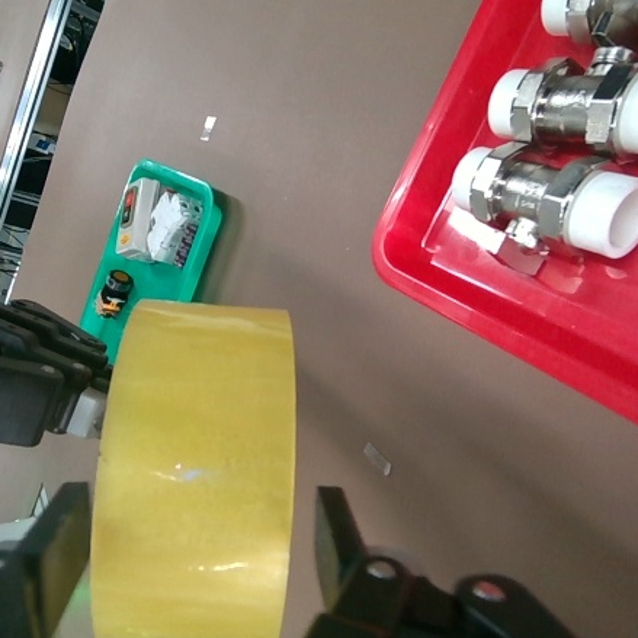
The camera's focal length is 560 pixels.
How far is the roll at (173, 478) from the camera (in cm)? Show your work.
Actual span ~ 5.0 cm
Edge pixels: (97, 474), (294, 486)
Span in the image = sqrt((294 - 97)**2 + (486 - 474)**2) = 197 px
Distance from the camera = focal length * actual span / span in the image = 560 * 5.0 / 197 = 14.2 cm
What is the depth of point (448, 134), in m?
0.397
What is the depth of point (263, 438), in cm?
14.6
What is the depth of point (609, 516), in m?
0.288
